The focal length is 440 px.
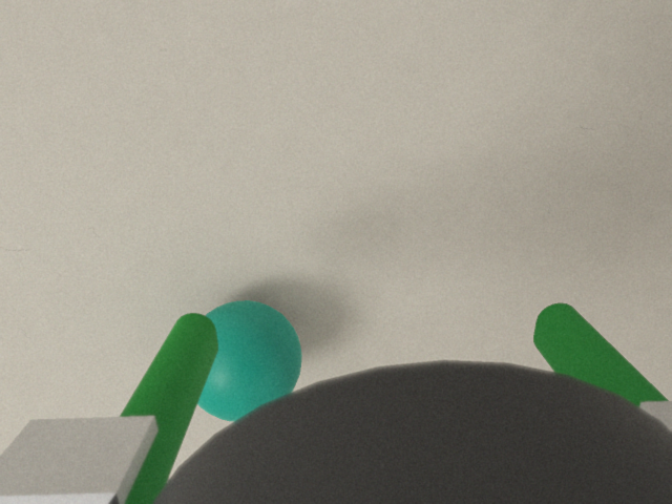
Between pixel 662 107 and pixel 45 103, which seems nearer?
pixel 45 103

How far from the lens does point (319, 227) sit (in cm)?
15.5

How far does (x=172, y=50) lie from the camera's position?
0.119 m

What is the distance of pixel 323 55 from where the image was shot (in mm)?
128

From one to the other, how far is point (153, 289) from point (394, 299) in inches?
3.59

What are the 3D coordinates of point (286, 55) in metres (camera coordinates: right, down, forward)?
(-0.014, -0.056, 0.126)

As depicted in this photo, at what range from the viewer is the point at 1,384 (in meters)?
0.155

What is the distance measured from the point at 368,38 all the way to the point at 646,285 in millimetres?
183

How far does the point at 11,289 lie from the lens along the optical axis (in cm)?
13.9

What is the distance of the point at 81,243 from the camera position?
0.138 meters

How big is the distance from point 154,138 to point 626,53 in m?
0.158

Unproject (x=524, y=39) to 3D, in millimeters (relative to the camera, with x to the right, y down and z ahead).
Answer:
(60, -68, 140)

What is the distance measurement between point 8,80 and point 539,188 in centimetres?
17.3

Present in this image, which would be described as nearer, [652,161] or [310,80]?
[310,80]

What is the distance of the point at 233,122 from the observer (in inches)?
5.16

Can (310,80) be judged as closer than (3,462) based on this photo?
No

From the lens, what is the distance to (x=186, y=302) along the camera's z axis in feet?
0.515
